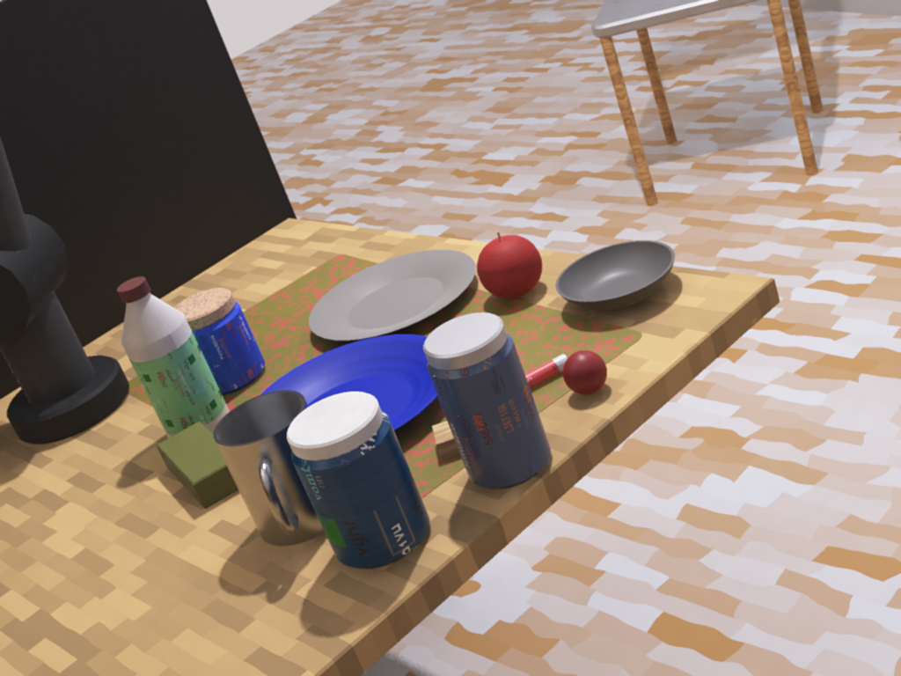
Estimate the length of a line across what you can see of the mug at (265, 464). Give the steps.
Physical span: about 13.0 cm
Opposite edges: (257, 396), (276, 545)
Apparent span = sqrt((276 - 257)^2 + (545 - 396)^2) = 150 px
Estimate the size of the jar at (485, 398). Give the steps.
Physical span: about 14.6 cm
Opposite edges: (457, 318), (516, 485)
Apparent span = sqrt((516 - 457)^2 + (485 - 318)^2) = 177 px
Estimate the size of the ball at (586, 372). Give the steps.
Physical span: about 3.9 cm
Opposite edges: (562, 372), (606, 372)
Apparent span = 606 - 562 = 44 px
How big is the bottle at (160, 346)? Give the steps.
Physical span: about 15.9 cm
Opposite edges: (129, 280), (197, 422)
Apparent span = sqrt((197 - 129)^2 + (422 - 280)^2) = 157 px
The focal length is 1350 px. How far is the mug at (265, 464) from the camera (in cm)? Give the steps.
Distance = focal length * physical span / apparent span = 1350 * 13.0 / 150 = 117.0 cm
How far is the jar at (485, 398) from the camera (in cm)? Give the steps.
Distance = focal length * physical span / apparent span = 1350 * 14.6 / 177 = 111.4 cm
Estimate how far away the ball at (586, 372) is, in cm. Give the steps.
Distance = focal length * physical span / apparent span = 1350 * 3.9 / 44 = 119.7 cm
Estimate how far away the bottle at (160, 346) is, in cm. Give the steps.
Distance = focal length * physical span / apparent span = 1350 * 15.9 / 157 = 136.7 cm
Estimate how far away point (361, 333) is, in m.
1.457
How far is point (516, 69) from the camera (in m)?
4.621
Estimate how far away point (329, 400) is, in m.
1.090
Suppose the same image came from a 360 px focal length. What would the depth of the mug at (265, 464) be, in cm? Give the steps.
Distance = focal length * physical span / apparent span = 360 * 13.0 / 150 = 31.2 cm
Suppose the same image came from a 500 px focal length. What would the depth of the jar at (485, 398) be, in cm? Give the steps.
Distance = focal length * physical span / apparent span = 500 * 14.6 / 177 = 41.2 cm
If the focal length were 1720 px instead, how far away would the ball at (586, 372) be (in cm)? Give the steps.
Distance = focal length * physical span / apparent span = 1720 * 3.9 / 44 = 152.5 cm
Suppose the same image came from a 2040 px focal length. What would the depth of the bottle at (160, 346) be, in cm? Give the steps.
Distance = focal length * physical span / apparent span = 2040 * 15.9 / 157 = 206.6 cm
